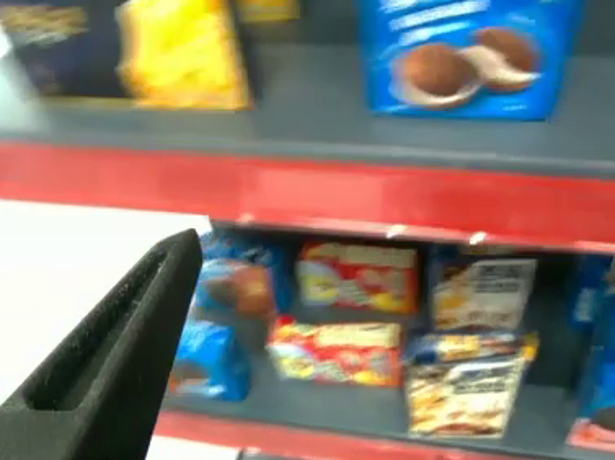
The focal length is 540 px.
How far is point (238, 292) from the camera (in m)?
0.678
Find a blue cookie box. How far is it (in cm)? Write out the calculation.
Pixel: (534, 7)
Opposite edges: (364, 49), (570, 49)
Span in pixels = 570 - 364 = 206 px
Physical span ~ 10.5 cm
Distance from the camera = focal length * physical span / span in pixels = 540 * 10.5 / 206 = 27.5 cm
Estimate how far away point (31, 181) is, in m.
0.339
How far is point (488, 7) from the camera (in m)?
0.259
